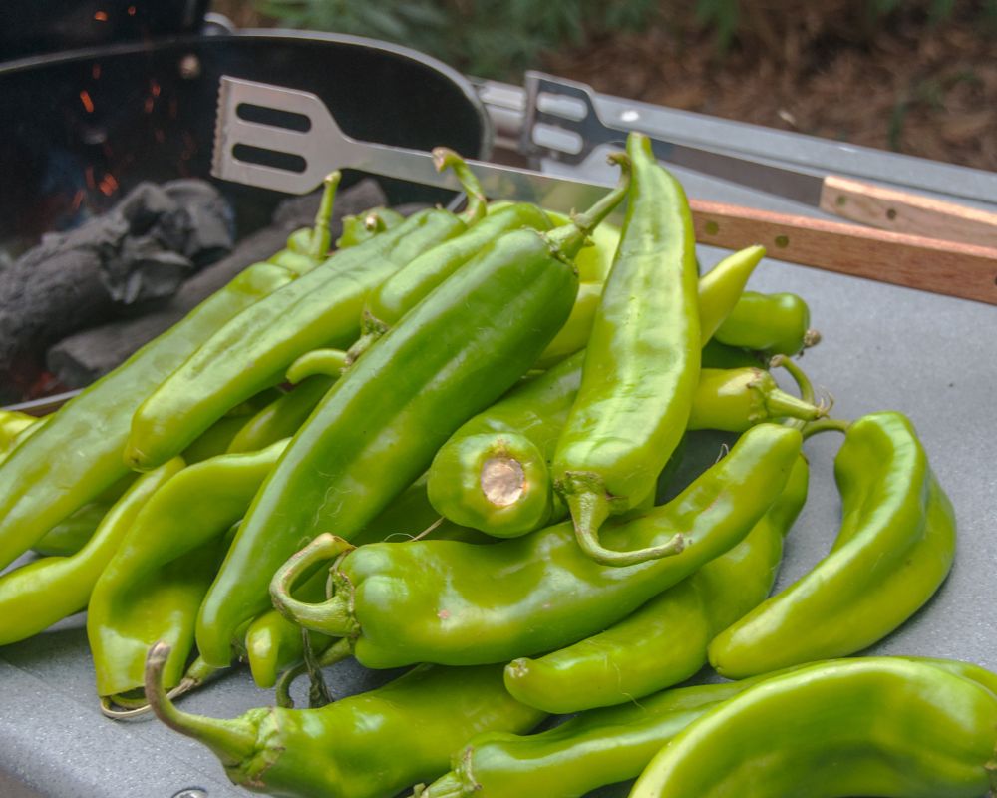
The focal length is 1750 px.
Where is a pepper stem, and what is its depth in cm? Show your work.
Pixel: (196, 726)
Edges: (146, 672), (247, 758)
Size in pixels = √((247 - 146)² + (758 - 672)²) = 133 px
Actual size ≈ 3.9 cm
Distance = focal length × actual size / size in pixels = 1750 × 3.9 / 133 = 51.3 cm
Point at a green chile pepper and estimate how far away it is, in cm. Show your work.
Pixel: (530, 572)
Edges: (307, 627), (782, 488)
Size in pixels = √((782 - 307)² + (627 - 488)²) = 495 px
Actual size ≈ 16.0 cm
Distance = focal length × actual size / size in pixels = 1750 × 16.0 / 495 = 56.6 cm
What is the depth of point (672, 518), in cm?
59.5
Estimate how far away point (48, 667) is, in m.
0.640
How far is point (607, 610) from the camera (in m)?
0.571
